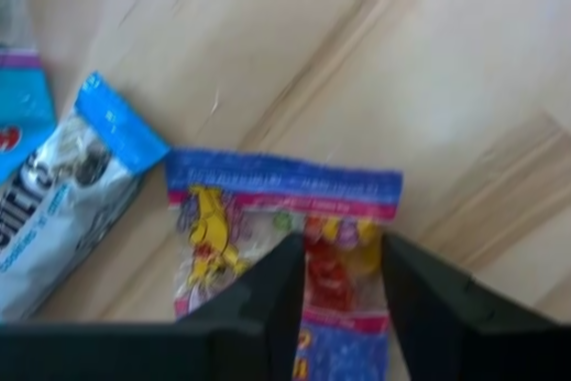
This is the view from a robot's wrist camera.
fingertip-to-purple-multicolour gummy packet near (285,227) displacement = 18 millimetres left; 8 millimetres up; 2 millimetres back
